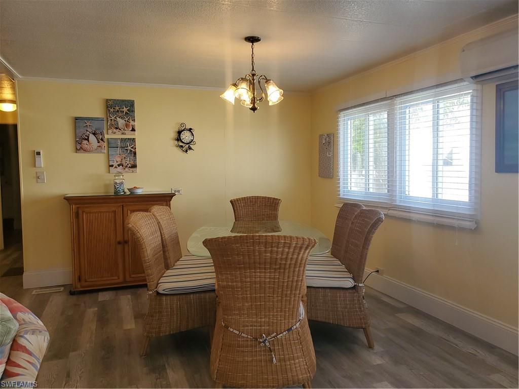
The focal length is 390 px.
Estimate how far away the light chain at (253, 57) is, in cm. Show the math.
Opposite edges: (252, 43), (253, 75)
Physical size parallel to the image plane ≈ 23.2 cm
Size in pixels = √((253 − 252)² + (75 − 43)²) = 32 px
Depth = focal length × physical size / size in pixels = 390 × 23.2 / 32 = 282.8 cm
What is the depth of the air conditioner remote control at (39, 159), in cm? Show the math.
Opposite edges: (38, 150), (39, 168)
Physical size parallel to the image plane ≈ 19.3 cm
Size in pixels = √((39 − 38)² + (168 − 150)²) = 18 px
Depth = focal length × physical size / size in pixels = 390 × 19.3 / 18 = 418.2 cm
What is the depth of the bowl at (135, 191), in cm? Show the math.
Opposite edges: (127, 190), (143, 190)
Physical size parallel to the image plane ≈ 16.8 cm
Size in pixels = 143 − 127 = 16 px
Depth = focal length × physical size / size in pixels = 390 × 16.8 / 16 = 409.5 cm
